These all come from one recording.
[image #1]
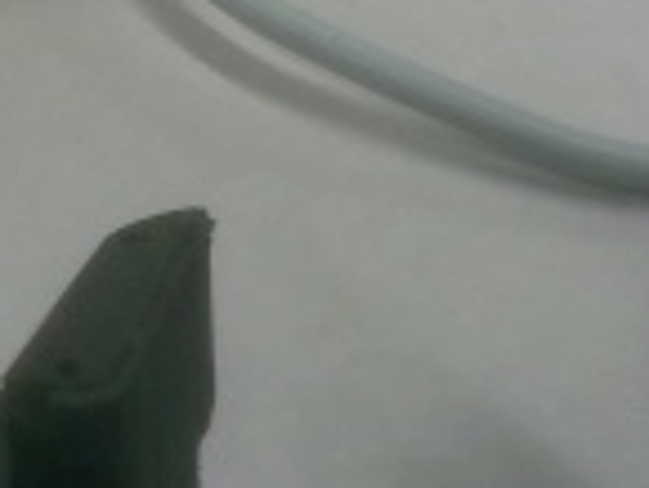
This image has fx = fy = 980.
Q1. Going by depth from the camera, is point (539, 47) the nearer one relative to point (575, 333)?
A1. no

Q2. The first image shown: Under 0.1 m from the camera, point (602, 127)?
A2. no

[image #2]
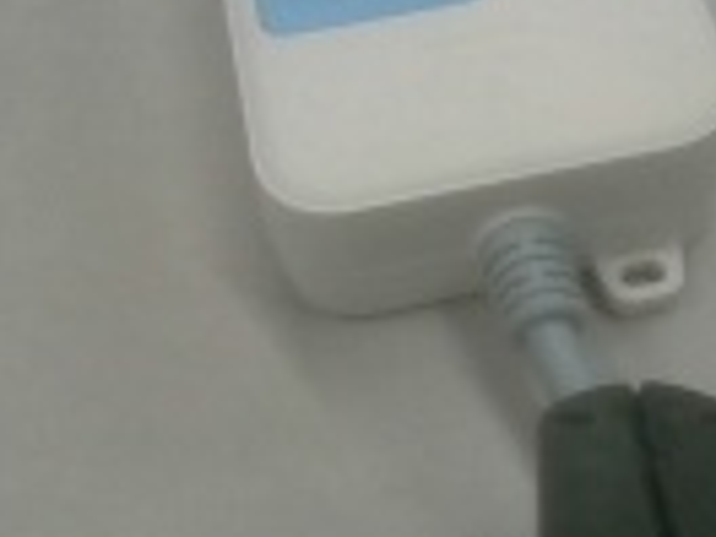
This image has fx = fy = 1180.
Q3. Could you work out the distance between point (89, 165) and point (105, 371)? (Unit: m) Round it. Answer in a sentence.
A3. In the real scene, point (89, 165) and point (105, 371) are separated by 0.04 m, point to point.

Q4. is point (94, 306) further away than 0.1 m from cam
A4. yes

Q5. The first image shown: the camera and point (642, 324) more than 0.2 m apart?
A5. no

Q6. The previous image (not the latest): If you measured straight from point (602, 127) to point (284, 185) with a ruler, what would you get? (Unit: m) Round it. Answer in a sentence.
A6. The real-world distance between point (602, 127) and point (284, 185) is approximately 0.05 m.

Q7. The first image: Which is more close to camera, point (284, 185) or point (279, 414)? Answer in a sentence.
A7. Measured from the camera, the closer of point (284, 185) and point (279, 414) is point (279, 414).

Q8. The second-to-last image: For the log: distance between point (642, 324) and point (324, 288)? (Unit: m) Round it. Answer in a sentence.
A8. The direct distance between point (642, 324) and point (324, 288) works out to 0.05 m.

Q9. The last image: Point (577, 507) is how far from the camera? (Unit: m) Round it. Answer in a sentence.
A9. Point (577, 507) sits 0.09 m from the camera.

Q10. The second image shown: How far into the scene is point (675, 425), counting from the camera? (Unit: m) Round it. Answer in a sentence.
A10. The estimated depth of point (675, 425) from the camera is 0.10 m.

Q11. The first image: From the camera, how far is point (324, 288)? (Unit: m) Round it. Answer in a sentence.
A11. The depth of point (324, 288) is 0.15 m.

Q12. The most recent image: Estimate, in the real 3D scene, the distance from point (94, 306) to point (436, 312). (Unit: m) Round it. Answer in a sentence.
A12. Measured in 3D, the distance from point (94, 306) to point (436, 312) is 0.05 m.

